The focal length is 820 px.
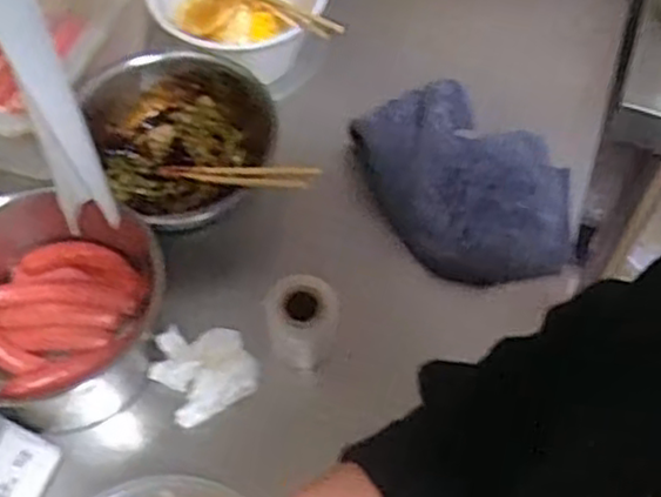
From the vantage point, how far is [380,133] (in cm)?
72.6

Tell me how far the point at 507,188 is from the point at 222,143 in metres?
0.264

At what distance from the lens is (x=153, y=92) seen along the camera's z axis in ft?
2.506

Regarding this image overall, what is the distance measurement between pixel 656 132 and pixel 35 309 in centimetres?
62.1

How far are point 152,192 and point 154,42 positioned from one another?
0.173m

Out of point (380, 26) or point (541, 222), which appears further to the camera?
point (380, 26)

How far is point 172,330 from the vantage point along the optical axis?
2.045 ft

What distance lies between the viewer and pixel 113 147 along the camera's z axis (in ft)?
2.446

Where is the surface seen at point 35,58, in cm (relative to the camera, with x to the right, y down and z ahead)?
(-17.8, -11.5, 50.0)

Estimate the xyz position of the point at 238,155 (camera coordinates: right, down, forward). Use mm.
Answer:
(-85, -86, 762)

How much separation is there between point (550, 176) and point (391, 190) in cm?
15.4

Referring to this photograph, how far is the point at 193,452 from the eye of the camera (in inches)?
25.07

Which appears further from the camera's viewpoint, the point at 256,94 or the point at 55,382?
the point at 256,94

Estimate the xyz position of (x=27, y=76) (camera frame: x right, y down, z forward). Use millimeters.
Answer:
(-186, -105, 509)

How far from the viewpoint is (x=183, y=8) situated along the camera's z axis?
2.639ft

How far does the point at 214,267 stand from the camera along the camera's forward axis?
2.442 feet

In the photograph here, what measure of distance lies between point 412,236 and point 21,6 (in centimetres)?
36.3

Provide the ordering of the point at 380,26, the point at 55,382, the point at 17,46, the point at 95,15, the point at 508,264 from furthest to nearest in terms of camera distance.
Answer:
1. the point at 380,26
2. the point at 95,15
3. the point at 508,264
4. the point at 55,382
5. the point at 17,46

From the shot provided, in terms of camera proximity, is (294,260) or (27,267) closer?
(27,267)

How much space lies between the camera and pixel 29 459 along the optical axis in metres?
0.588

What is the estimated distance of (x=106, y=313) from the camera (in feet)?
2.194

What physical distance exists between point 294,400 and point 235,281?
0.140m

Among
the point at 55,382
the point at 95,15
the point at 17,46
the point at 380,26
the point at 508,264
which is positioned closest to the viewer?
the point at 17,46
